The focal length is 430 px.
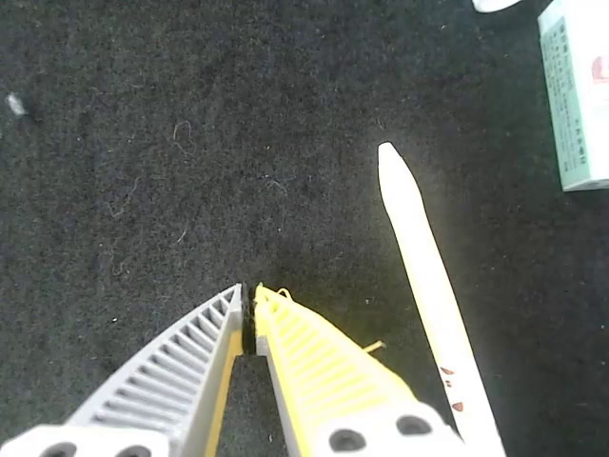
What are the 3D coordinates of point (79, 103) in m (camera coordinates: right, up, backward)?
(-0.092, 0.051, -0.185)

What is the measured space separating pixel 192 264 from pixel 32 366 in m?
0.075

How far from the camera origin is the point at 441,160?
0.172 metres

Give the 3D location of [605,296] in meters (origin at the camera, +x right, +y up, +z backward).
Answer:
(0.115, -0.027, -0.160)

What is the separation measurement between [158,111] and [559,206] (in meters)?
0.164

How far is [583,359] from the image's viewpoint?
0.522 ft

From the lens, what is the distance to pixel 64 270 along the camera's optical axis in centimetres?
17.7

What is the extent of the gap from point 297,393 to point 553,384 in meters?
0.119

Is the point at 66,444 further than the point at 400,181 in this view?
No

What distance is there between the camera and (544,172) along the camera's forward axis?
0.552 ft

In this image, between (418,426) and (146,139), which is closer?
(418,426)

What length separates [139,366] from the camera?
95 millimetres

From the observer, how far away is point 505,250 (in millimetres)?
166

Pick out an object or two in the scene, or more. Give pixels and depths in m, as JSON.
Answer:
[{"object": "cream pen", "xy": [423, 276], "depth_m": 0.151}]

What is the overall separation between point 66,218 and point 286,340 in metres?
0.120

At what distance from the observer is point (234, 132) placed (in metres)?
0.179

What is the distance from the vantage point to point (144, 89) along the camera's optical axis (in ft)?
0.604
